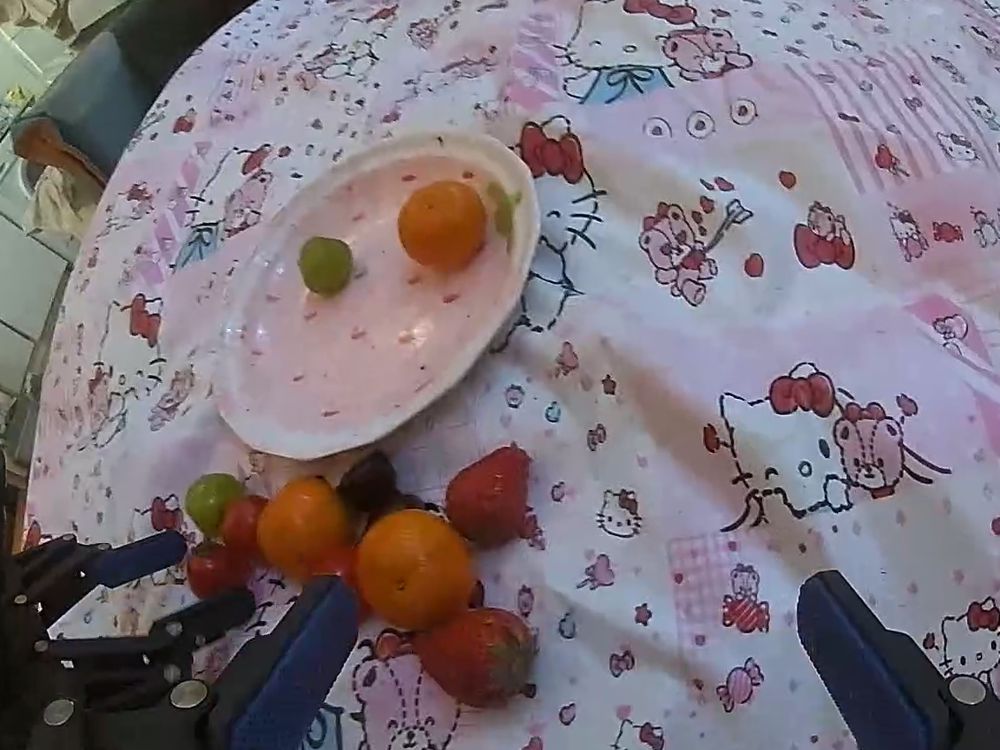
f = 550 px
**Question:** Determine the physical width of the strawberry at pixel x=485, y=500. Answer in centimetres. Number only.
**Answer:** 2.9

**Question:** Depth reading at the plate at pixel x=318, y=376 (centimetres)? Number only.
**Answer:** 25.8

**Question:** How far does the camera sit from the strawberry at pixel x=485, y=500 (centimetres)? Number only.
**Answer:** 18.6

